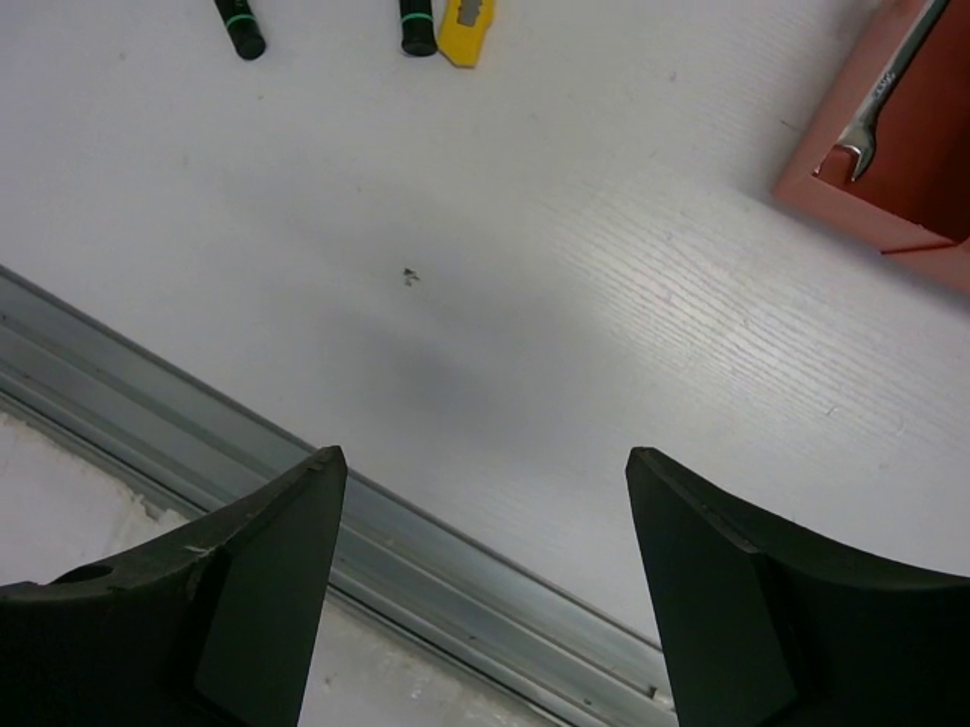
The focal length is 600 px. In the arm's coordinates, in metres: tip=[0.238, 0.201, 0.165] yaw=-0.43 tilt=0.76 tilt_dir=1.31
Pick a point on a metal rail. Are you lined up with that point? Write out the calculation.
Metal rail: at (381, 530)
Spot straight below the gripper: (538, 379)
Gap right in the image ≈ -0.093 m
Gap up in the image ≈ -0.091 m
Image right, in the arm's axes = (cos(yaw), sin(yaw)) = (cos(-0.43), sin(-0.43)) = (0.909, -0.417)
Image up, in the arm's axes = (-sin(yaw), cos(yaw)) = (0.417, 0.909)
Move = gap right × image right + gap up × image up = -0.093 × (0.909, -0.417) + (-0.091) × (0.417, 0.909) = (-0.122, -0.044) m
Goal = tip + move = (0.238, 0.201) + (-0.122, -0.044) = (0.116, 0.157) m
Distance to move = √((-0.122)² + (-0.044)²) = 0.130 m
Lined up (within 0.02 m)? 0.130 ≥ 0.02, so no
